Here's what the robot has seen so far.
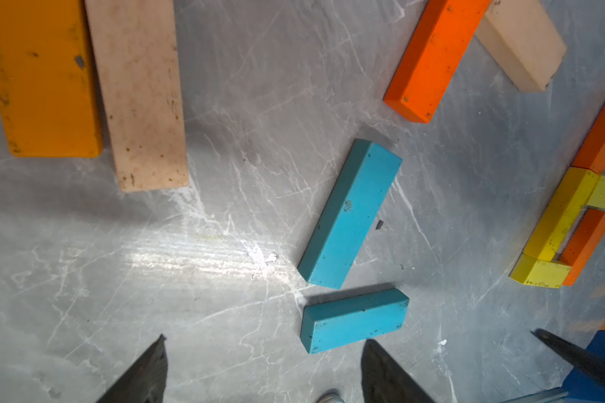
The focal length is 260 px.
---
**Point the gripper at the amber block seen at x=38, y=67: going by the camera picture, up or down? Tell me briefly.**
Needs to go up.

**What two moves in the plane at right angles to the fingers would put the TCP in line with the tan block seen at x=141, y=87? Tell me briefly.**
Shift 49mm left and 82mm up.

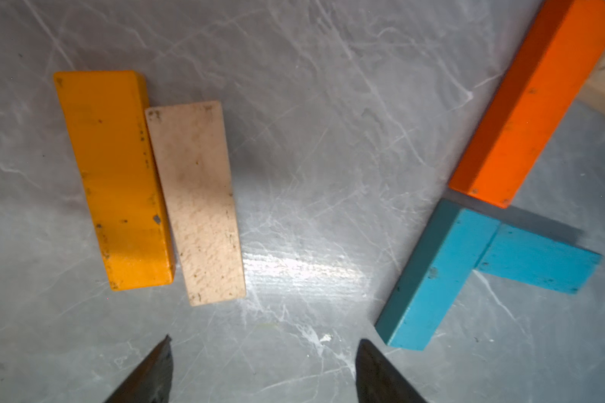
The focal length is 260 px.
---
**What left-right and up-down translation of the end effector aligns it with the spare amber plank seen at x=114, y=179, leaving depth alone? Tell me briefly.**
Shift 61mm left and 51mm up.

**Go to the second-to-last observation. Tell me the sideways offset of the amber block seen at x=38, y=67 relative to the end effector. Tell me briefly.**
79mm left.

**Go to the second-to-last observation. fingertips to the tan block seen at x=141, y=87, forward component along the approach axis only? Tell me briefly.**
About 49mm, forward only.

